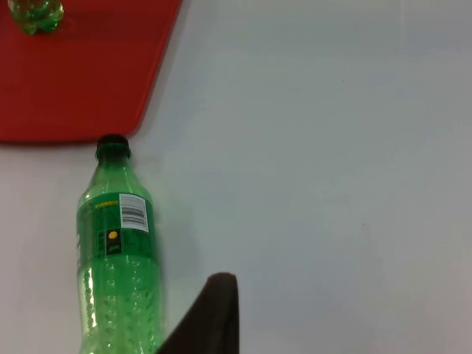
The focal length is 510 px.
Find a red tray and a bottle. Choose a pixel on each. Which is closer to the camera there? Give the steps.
Red tray: pixel (76, 82), depth ≈ 57.4 cm
Bottle: pixel (119, 278), depth ≈ 36.6 cm
Comparison: 36.6 < 57.4
Closer to the camera: bottle
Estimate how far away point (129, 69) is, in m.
0.586
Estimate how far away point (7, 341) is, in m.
0.392
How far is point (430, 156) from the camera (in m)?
0.504
